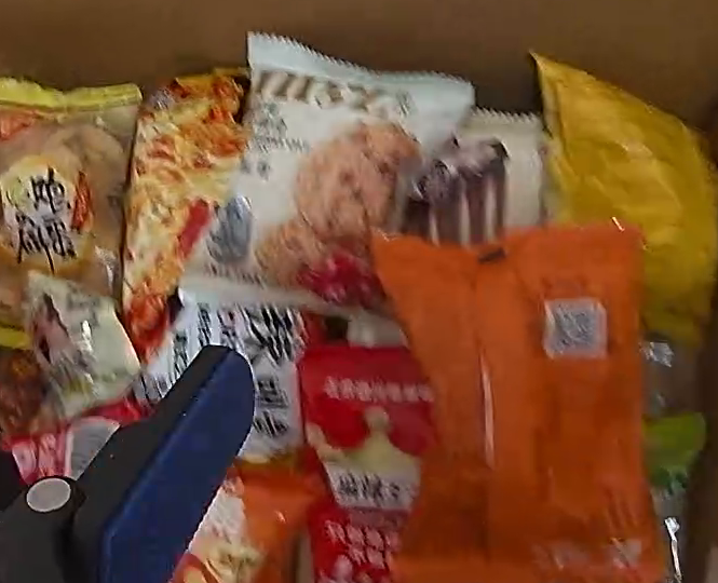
Q1. Tell me: the point at [120, 367] or the point at [220, 579], which is nearer the camera? Tell me briefly.
A1. The point at [220, 579] is nearer.

Q2. Tell me the distance between the point at [220, 579] and the point at [120, 367]. Tell me briefly.
A2. The distance is about 3.4 in.

Q3. The point at [635, 442] and the point at [71, 295]: how much farther off is the second one? Tell me briefly.
A3. by 2.8 in

Q4. Next, the distance between the point at [626, 52] and the point at [71, 295]. Tell me briefly.
A4. They're about 8.8 in apart.

